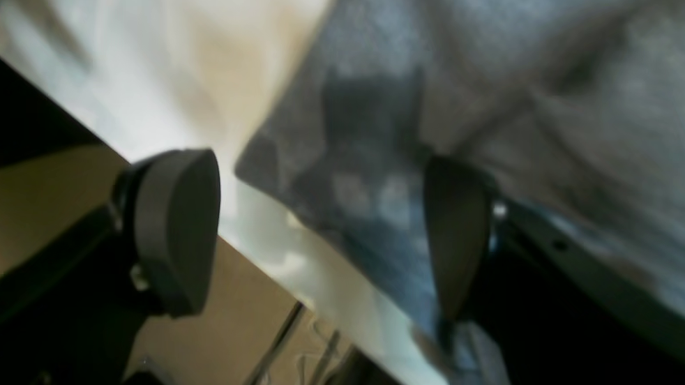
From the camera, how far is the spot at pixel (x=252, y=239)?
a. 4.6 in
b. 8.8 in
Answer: b
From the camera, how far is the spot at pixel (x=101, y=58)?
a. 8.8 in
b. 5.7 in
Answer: a
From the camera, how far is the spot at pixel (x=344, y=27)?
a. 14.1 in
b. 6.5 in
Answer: b
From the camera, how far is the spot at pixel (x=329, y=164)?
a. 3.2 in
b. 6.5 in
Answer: b
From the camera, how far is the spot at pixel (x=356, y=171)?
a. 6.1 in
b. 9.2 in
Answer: a
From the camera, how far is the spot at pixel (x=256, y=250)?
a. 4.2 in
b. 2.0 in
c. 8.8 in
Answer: c
